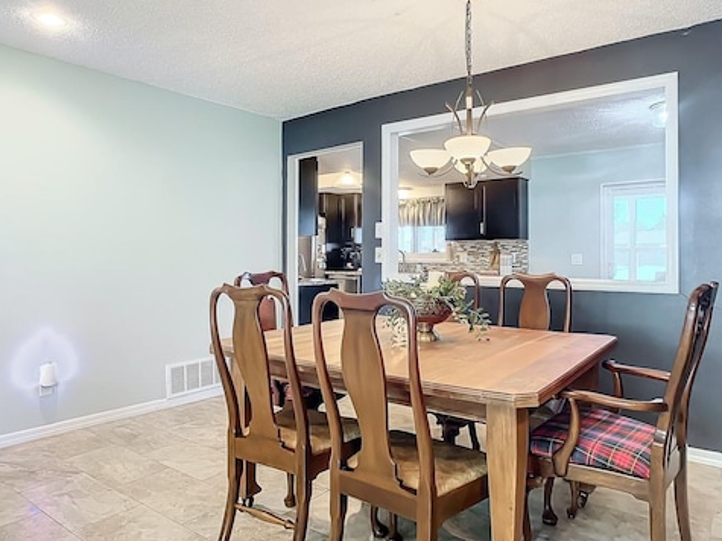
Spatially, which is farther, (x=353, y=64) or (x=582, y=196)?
(x=582, y=196)

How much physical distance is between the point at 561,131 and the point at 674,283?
2.52m

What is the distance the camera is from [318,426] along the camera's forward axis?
2098 mm

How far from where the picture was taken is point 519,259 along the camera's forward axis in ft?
21.3

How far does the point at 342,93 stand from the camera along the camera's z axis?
4.26 m

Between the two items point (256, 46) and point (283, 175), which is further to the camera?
point (283, 175)

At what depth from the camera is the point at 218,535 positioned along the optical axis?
7.35ft

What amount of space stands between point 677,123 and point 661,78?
295 mm

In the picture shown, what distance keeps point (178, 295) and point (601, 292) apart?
10.4ft

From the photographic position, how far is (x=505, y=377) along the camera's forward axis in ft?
5.65

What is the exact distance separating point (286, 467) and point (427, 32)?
2486 mm

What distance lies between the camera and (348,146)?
4.66m

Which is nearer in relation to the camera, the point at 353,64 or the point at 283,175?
the point at 353,64

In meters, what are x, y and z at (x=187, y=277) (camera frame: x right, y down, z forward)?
(-1.41, 0.05, 4.36)

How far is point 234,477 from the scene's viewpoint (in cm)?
207

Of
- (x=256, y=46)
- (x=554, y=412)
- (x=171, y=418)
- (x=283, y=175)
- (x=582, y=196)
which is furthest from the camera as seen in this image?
(x=582, y=196)

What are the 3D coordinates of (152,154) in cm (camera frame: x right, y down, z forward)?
(-160, -90, 410)

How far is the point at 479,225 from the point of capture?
20.9 feet

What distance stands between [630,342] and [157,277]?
3.42m

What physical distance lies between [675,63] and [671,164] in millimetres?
593

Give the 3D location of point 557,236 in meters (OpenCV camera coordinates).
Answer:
(2.43, -0.42, 6.29)

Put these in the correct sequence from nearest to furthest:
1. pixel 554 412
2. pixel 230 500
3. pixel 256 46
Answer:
1. pixel 230 500
2. pixel 554 412
3. pixel 256 46

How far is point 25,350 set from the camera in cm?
349
